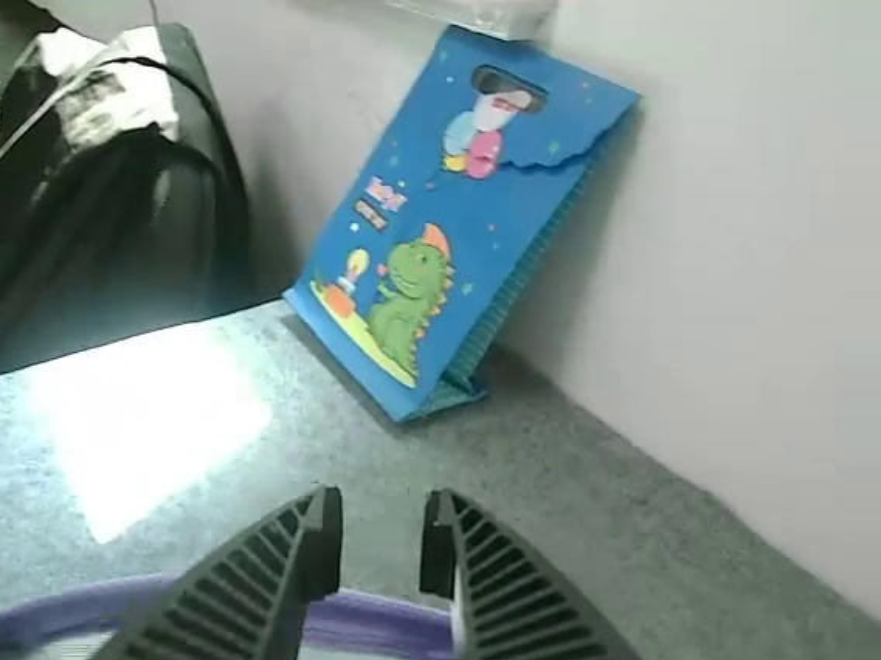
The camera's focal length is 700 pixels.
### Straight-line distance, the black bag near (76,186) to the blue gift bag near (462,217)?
412 mm.

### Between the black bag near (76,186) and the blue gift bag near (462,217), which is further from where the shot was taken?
The black bag.

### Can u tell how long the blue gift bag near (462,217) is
268 mm.

